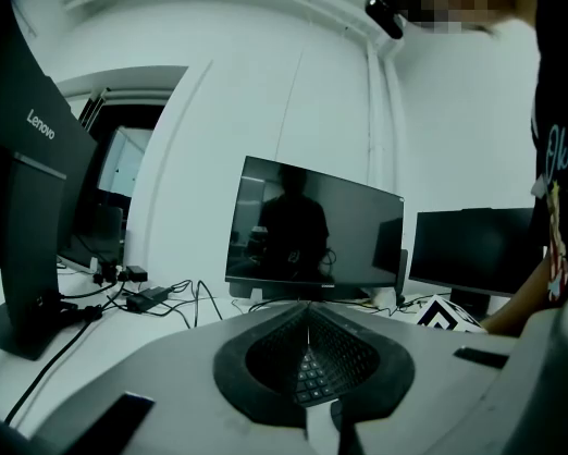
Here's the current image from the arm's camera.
How far is the dark monitor at 319,224 from where the picture was taken? -> approx. 49.4 cm
So is the point at 236,312 further from the camera than 20 cm, would you say? Reply YES or NO. -> YES
Is the point at 238,330 nearer to the point the photo was taken from than the point at 318,146? Reply YES or NO. -> YES
Report the depth value at the point at 188,148. -> approx. 63.2 cm
Give me the depth of the point at 345,241. -> approx. 50.8 cm
Roughly how far is the dark monitor at 319,224 from the point at 318,146 in the actual scene? -> approx. 48.9 cm
